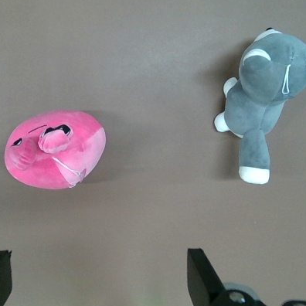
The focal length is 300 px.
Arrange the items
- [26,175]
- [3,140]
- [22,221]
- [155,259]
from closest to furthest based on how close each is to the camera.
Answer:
[26,175] < [3,140] < [22,221] < [155,259]

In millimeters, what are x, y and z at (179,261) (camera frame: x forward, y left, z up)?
(701, -59, -247)

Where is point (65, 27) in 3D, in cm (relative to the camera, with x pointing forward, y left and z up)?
(57.6, 17.6, 25.1)

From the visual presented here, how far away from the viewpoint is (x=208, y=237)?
69.7cm

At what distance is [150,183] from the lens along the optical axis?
65.8 centimetres

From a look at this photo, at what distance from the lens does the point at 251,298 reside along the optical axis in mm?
108

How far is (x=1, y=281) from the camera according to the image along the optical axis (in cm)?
13.3

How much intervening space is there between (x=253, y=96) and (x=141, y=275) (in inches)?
18.19

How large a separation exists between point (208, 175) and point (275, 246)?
23.1 cm

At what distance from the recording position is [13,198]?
0.634m

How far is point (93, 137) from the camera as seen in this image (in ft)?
1.718

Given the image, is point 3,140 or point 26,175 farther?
point 3,140

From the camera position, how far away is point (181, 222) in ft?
2.242

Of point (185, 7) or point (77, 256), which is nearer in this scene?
point (185, 7)

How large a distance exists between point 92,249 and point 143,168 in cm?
22.1

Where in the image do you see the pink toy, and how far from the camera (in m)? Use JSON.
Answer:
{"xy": [56, 150], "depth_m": 0.438}

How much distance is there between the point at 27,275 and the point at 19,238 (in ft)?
0.310

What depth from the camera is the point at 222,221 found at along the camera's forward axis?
692 mm
